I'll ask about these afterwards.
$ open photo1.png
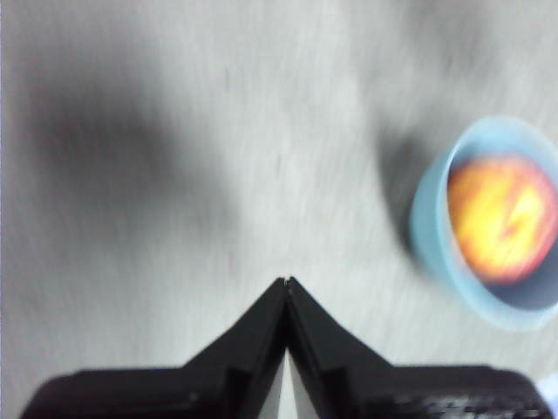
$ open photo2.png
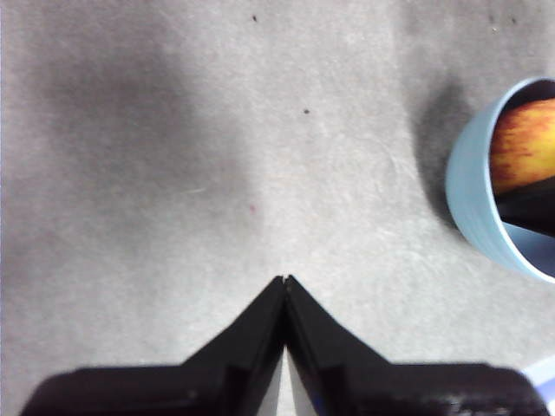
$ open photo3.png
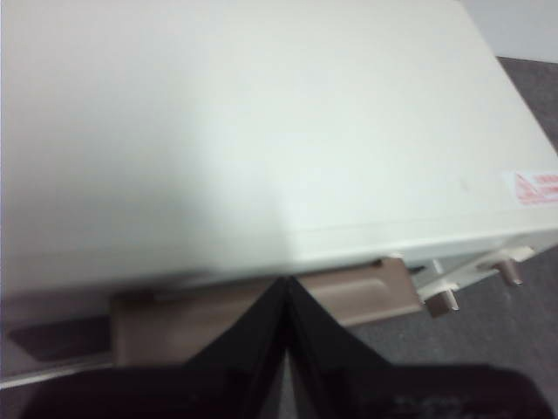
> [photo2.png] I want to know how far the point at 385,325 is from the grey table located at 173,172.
15cm
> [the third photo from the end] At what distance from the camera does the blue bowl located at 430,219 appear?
23cm
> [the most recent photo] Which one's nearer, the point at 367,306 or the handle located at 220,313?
the handle located at 220,313
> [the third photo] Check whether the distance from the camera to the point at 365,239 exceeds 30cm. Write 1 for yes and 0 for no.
0
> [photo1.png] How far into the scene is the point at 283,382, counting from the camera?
23cm
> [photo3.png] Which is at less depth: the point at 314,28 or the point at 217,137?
the point at 217,137
